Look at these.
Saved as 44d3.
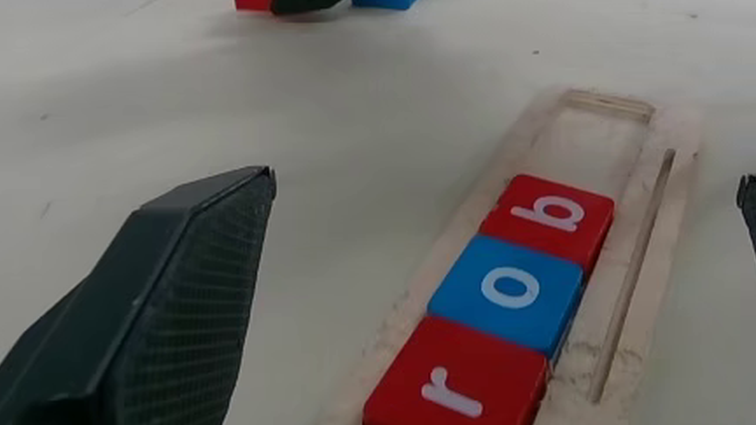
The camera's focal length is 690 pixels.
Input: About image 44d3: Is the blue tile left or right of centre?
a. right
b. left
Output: a
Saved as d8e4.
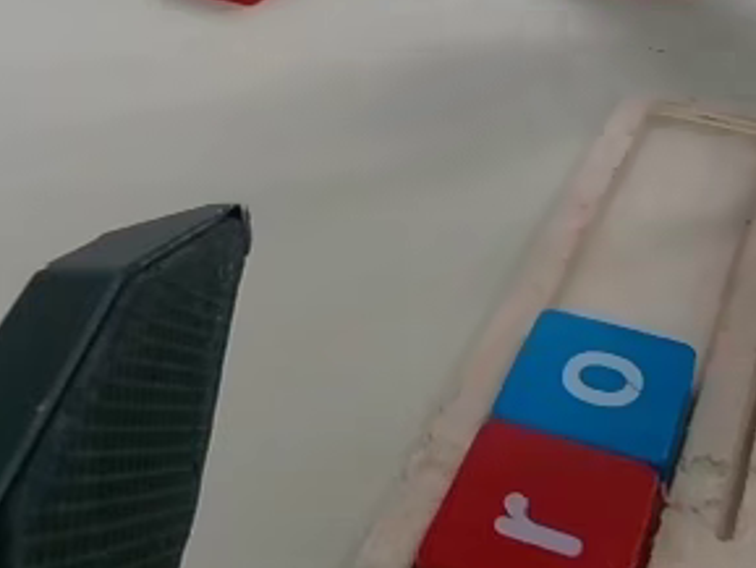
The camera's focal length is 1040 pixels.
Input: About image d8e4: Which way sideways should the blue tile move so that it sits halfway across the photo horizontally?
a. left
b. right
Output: a
